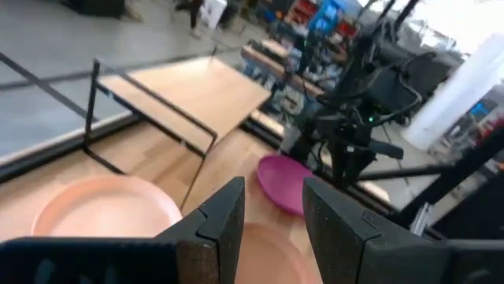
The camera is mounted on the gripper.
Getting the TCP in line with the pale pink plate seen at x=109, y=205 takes 23.3 cm left and 16.6 cm down.
